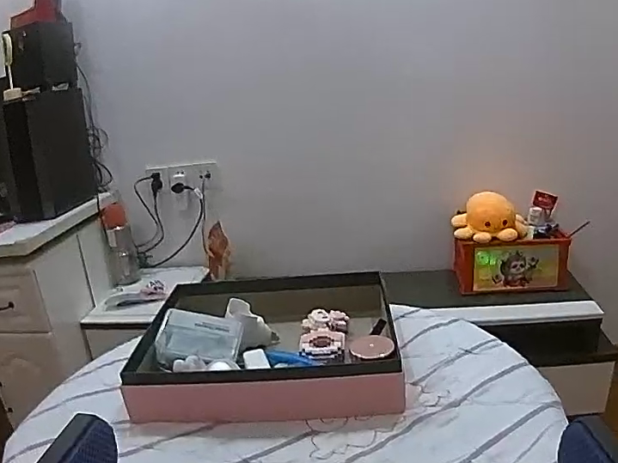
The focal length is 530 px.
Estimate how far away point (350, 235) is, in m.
1.678
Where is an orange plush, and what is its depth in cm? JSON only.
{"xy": [489, 219], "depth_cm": 142.0}
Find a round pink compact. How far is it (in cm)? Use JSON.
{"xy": [375, 347], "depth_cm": 51.3}
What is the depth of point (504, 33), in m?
1.427
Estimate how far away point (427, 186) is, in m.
1.608
